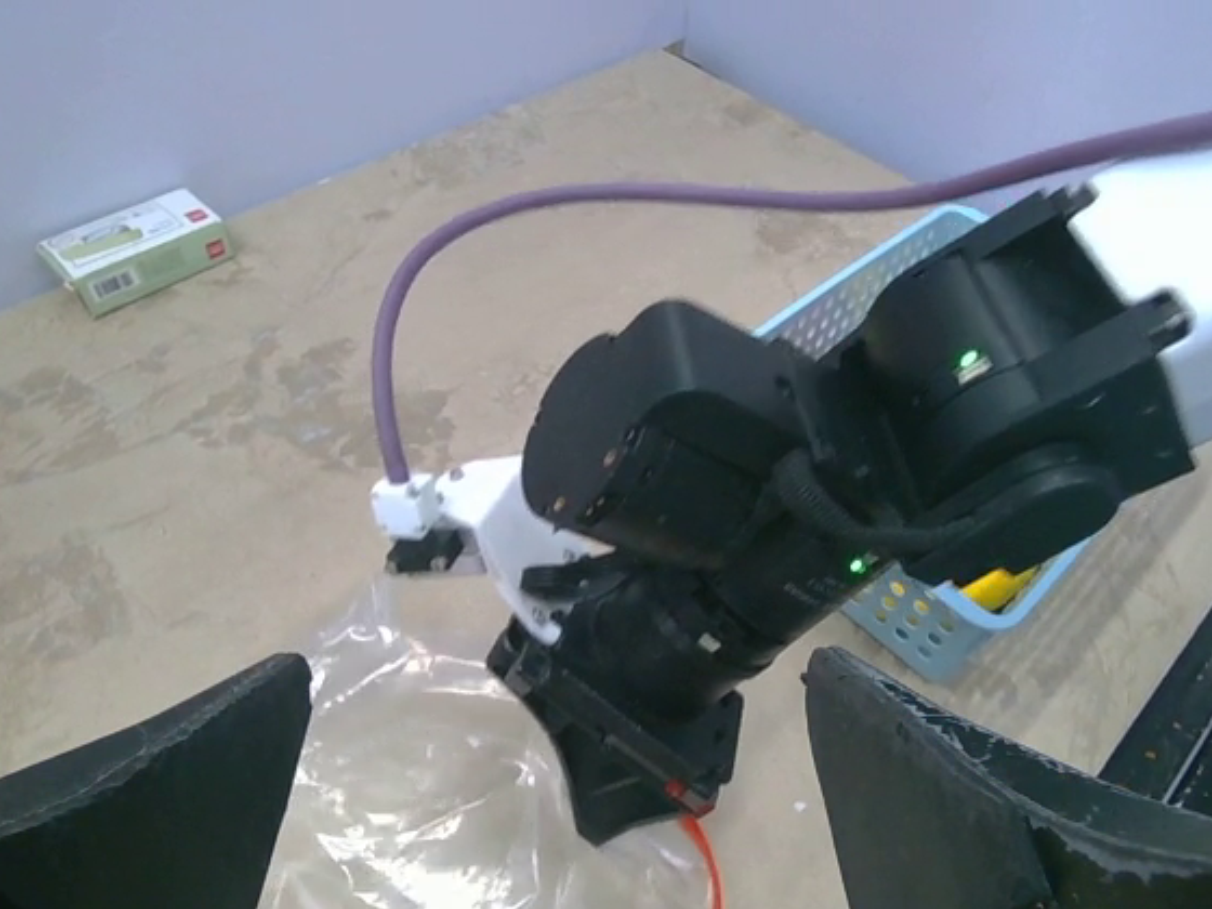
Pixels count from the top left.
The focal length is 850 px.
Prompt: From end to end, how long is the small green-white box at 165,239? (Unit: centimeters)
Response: ~11.4 centimeters

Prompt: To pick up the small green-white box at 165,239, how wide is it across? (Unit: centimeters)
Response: ~6.3 centimeters

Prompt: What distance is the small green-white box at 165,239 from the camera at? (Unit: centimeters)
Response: ~58.9 centimeters

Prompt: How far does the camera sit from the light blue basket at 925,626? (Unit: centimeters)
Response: ~42.7 centimeters

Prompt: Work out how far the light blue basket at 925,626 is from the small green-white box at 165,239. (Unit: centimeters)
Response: ~56.1 centimeters

